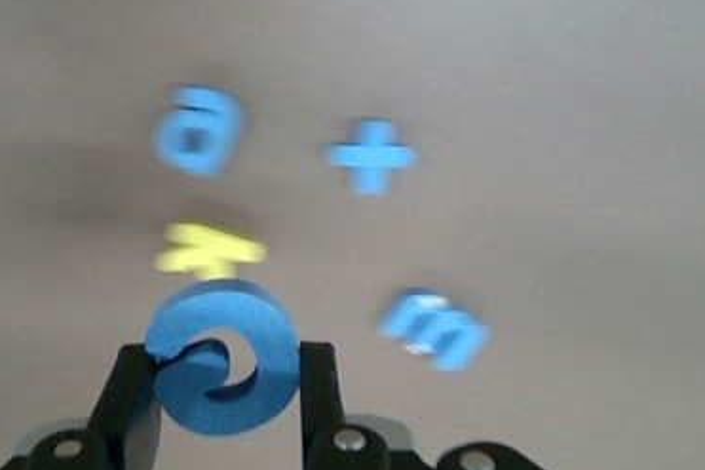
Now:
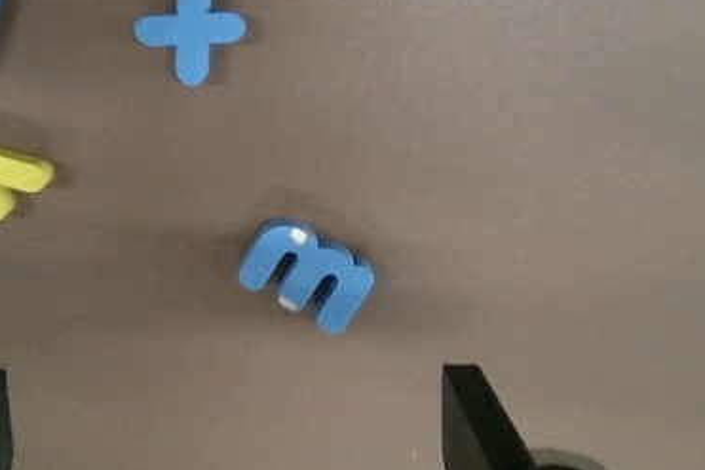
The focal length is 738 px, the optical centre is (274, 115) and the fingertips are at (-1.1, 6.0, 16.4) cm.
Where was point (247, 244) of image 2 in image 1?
[394, 305]
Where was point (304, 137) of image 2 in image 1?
[443, 233]
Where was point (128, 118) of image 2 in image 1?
[318, 213]
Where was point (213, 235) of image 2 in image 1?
[370, 297]
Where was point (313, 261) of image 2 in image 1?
[444, 320]
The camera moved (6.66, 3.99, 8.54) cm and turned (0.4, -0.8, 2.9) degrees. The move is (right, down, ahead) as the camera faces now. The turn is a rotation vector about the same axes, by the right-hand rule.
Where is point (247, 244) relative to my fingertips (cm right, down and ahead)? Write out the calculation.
Match in image 1: (394, 305)
Lens distortion: small
Without the rotation = (394, 305) rotated by (-0.4, 0.8, -2.9) degrees = (414, 304)
Disparity in x = 414 − 247 = 167 px
Pixels from centre = 414 − 274 = 140 px
Depth = (focal length × move right − pixels from centre × move ahead) ÷ disparity = (738 × 6.66 − 140 × 8.54) ÷ 167 = (4915.08 − 1195.6) ÷ 167 = 3719.48 ÷ 167 = 22.3 cm
Right of the camera = (x − centre x) × depth ÷ focal length = (247 − 274) × 22.3 ÷ 738 = -0.8 cm
Down from the camera = (y − centre y) × depth ÷ focal length = (244 − 115) × 22.3 ÷ 738 = 3.9 cm
Offset = (right, down, depth) − fingertips = (-0.8, 3.9, 22.3) − (-1.1, 6.0, 16.4) = (0.3, -2.1, 5.9) cm
Would closing now pinch that exact spot? no
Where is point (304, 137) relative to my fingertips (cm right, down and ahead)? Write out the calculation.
Match in image 1: (443, 233)
Lens distortion: small
Without the rotation = (443, 233) rotated by (-0.4, 0.8, -2.9) degrees = (460, 230)
Disparity in x = 460 − 304 = 156 px
Pixels from centre = 460 − 274 = 186 px
Depth = (focal length × move right − pixels from centre × move ahead) ÷ disparity = (738 × 6.66 − 186 × 8.54) ÷ 156 = (4915.08 − 1588.44) ÷ 156 = 3326.64 ÷ 156 = 21.3 cm
Right of the camera = (x − centre x) × depth ÷ focal length = (304 − 274) × 21.3 ÷ 738 = 0.9 cm
Down from the camera = (y − centre y) × depth ÷ focal length = (137 − 115) × 21.3 ÷ 738 = 0.6 cm
Offset = (right, down, depth) − fingertips = (0.9, 0.6, 21.3) − (-1.1, 6.0, 16.4) = (2.0, -5.4, 4.9) cm
Would closing now pinch that exact spot? no
